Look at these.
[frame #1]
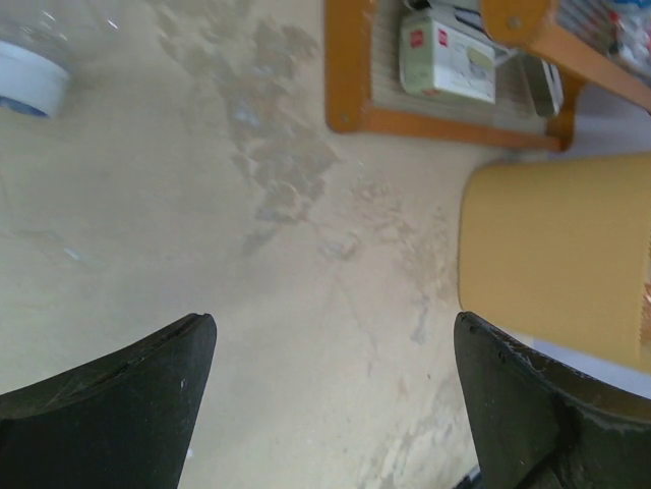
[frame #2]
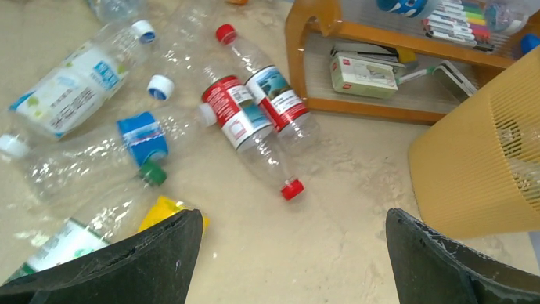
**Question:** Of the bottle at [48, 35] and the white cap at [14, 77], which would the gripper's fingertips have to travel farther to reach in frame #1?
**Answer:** bottle

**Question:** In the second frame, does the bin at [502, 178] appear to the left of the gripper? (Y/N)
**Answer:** N

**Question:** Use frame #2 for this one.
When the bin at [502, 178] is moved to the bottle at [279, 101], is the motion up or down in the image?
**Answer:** up

